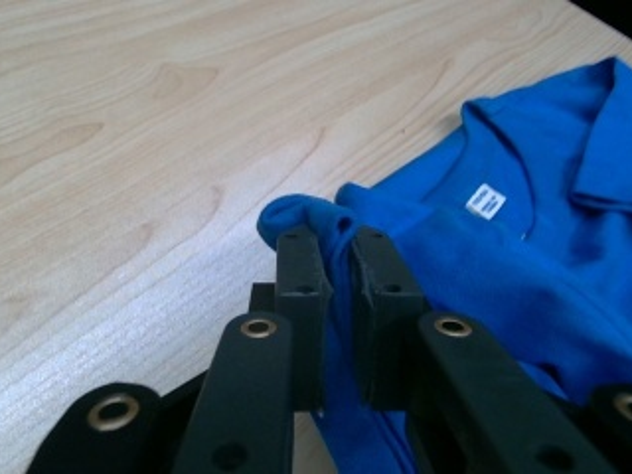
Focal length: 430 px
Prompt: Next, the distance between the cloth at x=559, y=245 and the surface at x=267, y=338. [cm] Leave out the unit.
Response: 17.9

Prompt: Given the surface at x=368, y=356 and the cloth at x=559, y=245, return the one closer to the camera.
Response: surface at x=368, y=356

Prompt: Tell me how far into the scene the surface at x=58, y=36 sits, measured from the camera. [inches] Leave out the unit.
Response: 8.0

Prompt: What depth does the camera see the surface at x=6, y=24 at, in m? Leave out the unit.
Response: 0.200

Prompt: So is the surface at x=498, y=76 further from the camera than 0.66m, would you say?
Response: No.

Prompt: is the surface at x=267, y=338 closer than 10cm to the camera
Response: Yes.

